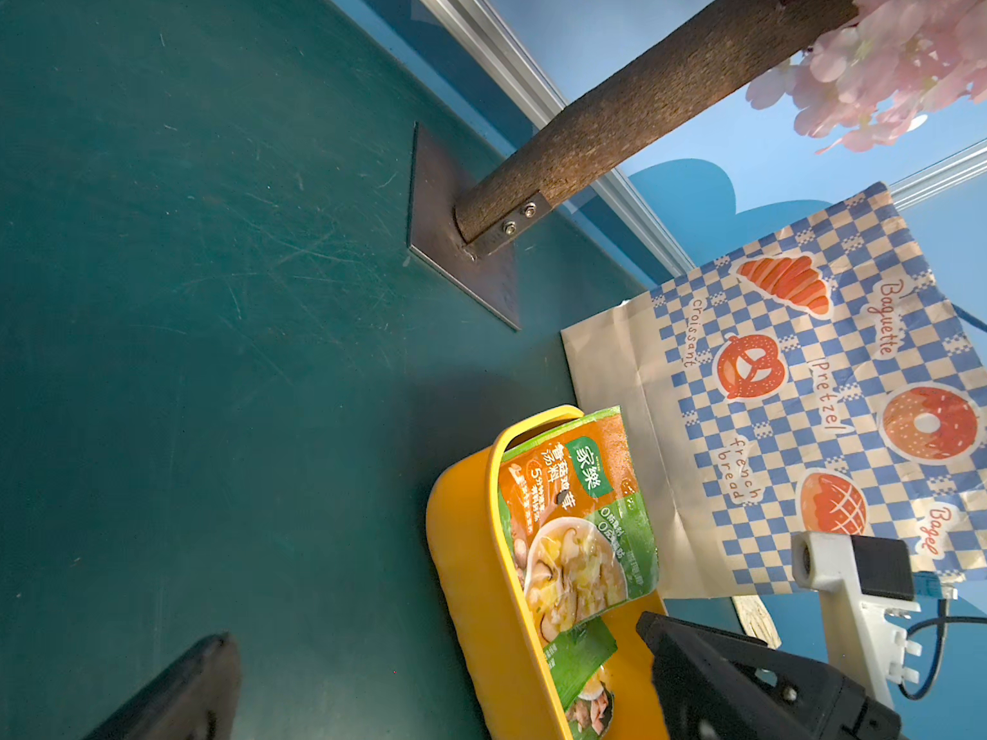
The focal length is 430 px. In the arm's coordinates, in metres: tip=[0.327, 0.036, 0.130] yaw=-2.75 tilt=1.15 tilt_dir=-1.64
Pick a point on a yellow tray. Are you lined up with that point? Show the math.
Yellow tray: pixel (525, 718)
Where the gripper would land if lowered vertically: (238, 632)
Offset right in the image ≈ 0.124 m
Offset up in the image ≈ -0.034 m
Image right, in the arm's axes = (cos(yaw), sin(yaw)) = (cos(-2.75), sin(-2.75)) = (-0.924, -0.382)
Image up, in the arm's axes = (-sin(yaw), cos(yaw)) = (0.382, -0.924)
Move = offset right × image right + offset up × image up = 0.124 × (-0.924, -0.382) + (-0.034) × (0.382, -0.924) = (-0.128, -0.016) m
New position = tip + move = (0.327, 0.036) + (-0.128, -0.016) = (0.199, 0.020) m
Distance to move = √((-0.128)² + (-0.016)²) = 0.129 m
Lined up (within 0.02 m)? 0.129 ≥ 0.02, so no
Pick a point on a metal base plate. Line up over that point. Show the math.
Metal base plate: pixel (486, 278)
Where the gripper would land if lowered vertically: (238, 632)
Offset right in the image ≈ 0.152 m
Offset up in the image ≈ 0.255 m
Image right, in the arm's axes = (cos(yaw), sin(yaw)) = (cos(-2.75), sin(-2.75)) = (-0.924, -0.382)
Image up, in the arm's axes = (-sin(yaw), cos(yaw)) = (0.382, -0.924)
Move = offset right × image right + offset up × image up = 0.152 × (-0.924, -0.382) + 0.255 × (0.382, -0.924) = (-0.043, -0.294) m
New position = tip + move = (0.327, 0.036) + (-0.043, -0.294) = (0.284, -0.258) m
Distance to move = √((-0.043)² + (-0.294)²) = 0.297 m
Lined up already (within 0.02 m)? 0.297 ≥ 0.02, so no
